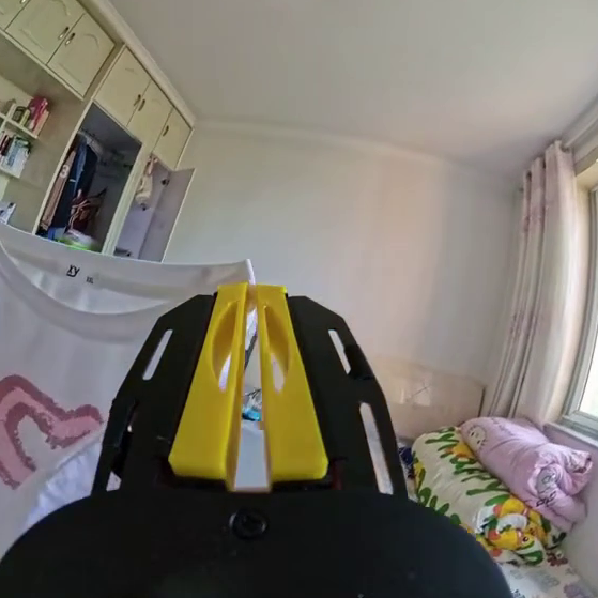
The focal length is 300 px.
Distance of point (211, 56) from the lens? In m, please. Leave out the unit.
4.014
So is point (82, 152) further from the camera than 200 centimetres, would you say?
Yes
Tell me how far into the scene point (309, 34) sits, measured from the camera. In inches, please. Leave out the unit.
131.4
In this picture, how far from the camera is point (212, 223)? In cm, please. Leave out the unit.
550.8
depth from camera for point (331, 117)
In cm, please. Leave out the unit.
500.9
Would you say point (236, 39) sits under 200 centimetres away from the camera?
No
